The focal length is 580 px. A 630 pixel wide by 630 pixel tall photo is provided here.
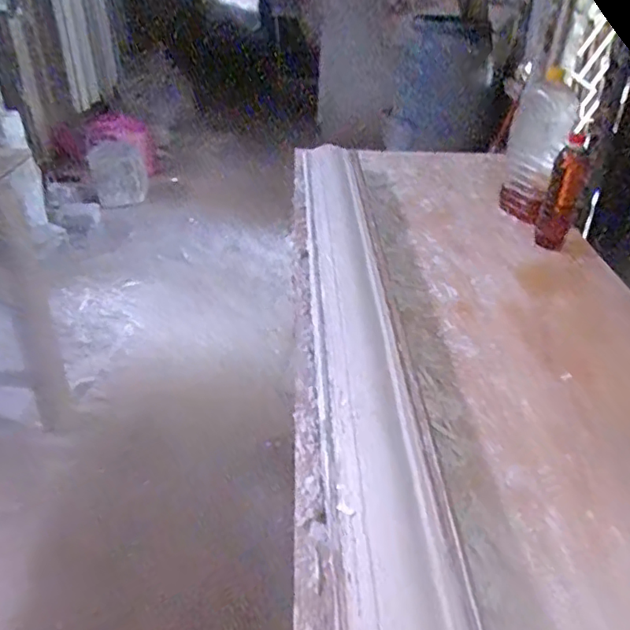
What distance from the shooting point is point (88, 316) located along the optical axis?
2331mm

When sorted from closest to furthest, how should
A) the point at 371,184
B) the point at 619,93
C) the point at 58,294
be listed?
the point at 371,184 → the point at 619,93 → the point at 58,294

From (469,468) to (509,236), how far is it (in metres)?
0.662

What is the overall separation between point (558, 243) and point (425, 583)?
0.861m

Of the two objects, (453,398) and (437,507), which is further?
(453,398)

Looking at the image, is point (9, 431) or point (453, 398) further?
point (9, 431)

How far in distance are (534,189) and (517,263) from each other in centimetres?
26.5

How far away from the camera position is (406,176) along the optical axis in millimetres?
1533

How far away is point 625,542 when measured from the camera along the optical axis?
0.629 metres

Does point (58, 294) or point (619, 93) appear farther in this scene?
point (58, 294)

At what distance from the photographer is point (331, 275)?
0.994m

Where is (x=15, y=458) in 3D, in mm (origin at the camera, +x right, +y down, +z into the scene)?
(-957, 459, 1860)

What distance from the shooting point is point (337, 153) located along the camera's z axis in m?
1.504

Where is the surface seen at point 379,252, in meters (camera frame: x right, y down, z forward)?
(0.125, -0.120, 1.117)

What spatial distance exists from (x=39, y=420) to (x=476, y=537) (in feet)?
5.400

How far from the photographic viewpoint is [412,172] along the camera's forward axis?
1.558 m

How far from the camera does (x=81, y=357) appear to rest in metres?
2.157

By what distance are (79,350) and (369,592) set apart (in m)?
1.886

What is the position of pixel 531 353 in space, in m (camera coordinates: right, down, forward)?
(0.340, 0.061, 0.915)

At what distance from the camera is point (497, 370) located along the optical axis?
869 millimetres

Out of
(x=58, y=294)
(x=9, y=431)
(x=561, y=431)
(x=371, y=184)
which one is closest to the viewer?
(x=561, y=431)

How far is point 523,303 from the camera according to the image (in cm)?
104.0

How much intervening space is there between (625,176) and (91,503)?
6.080 ft
